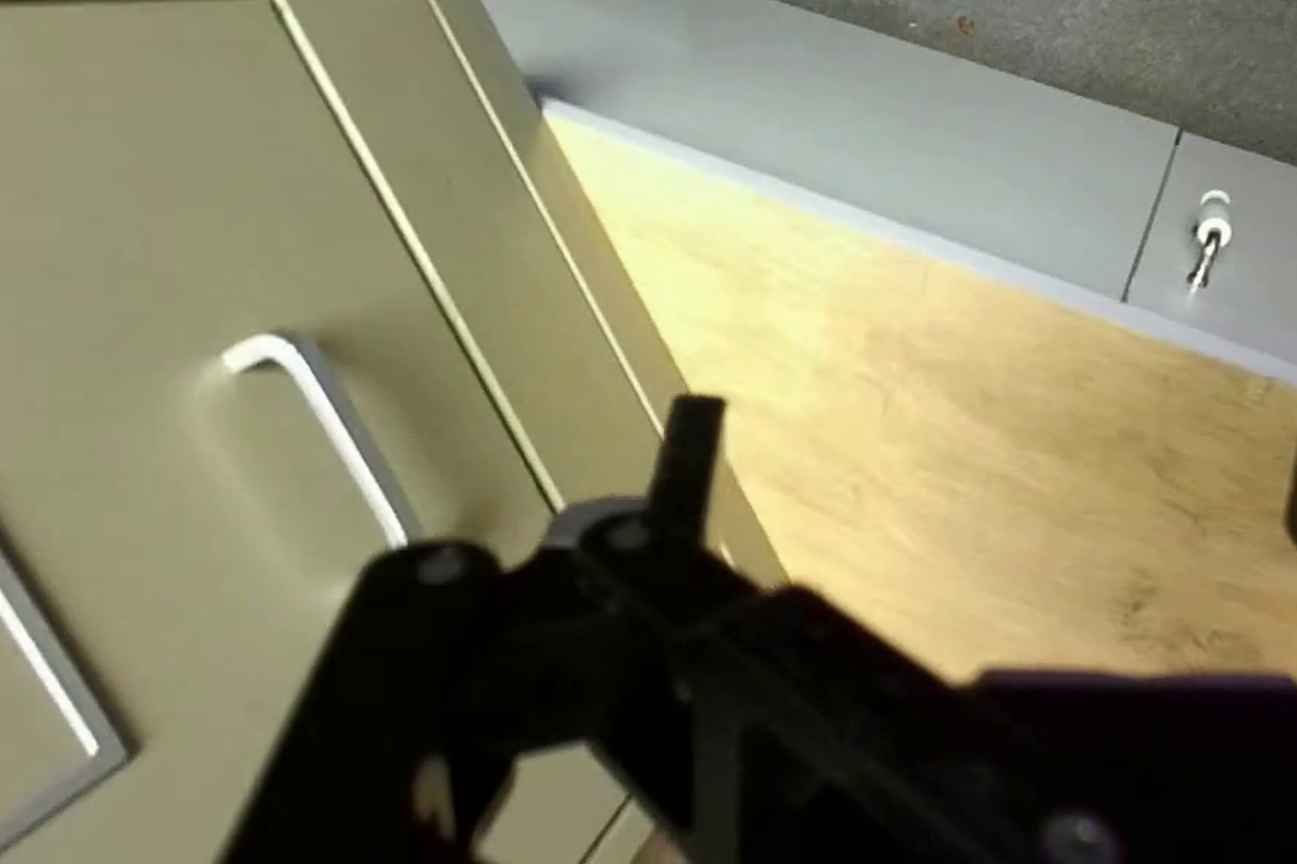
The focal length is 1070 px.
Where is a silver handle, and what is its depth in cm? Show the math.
Position in the image: (279, 350)
Edge pixels: (252, 335), (412, 508)
Size in pixels = sqrt((412 - 252)^2 + (508 - 335)^2) = 236 px
Physical size ≈ 7.6 cm
Distance from the camera = focal length * physical size / size in pixels = 1070 * 7.6 / 236 = 34.5 cm
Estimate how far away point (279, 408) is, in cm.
36.3
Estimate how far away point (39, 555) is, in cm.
29.0
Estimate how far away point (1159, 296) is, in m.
0.55
